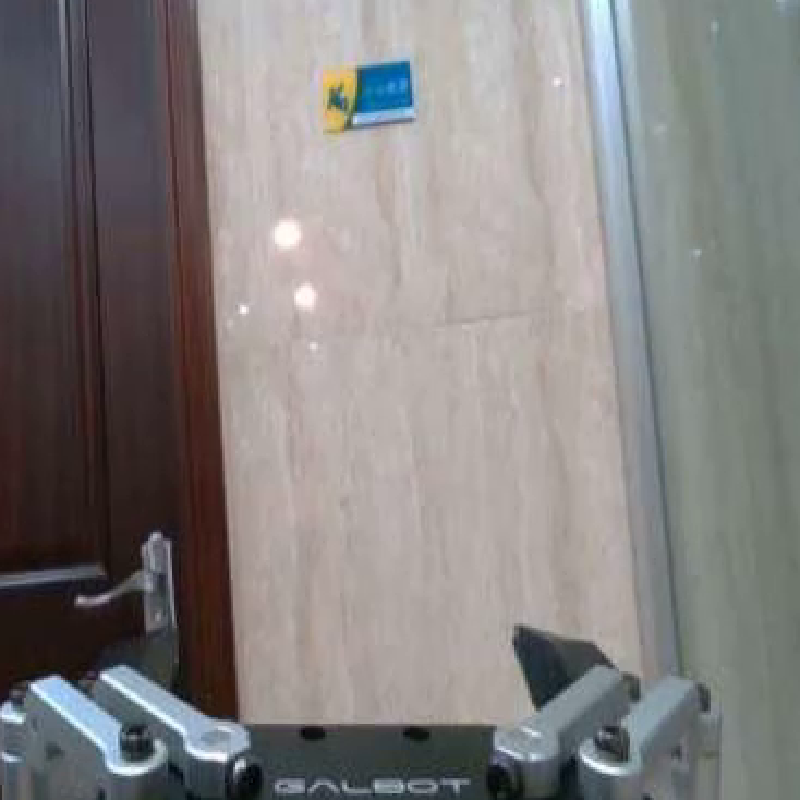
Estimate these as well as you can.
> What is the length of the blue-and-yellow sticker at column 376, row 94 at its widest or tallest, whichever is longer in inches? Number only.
4.8
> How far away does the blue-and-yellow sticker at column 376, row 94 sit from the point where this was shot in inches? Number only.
37.6
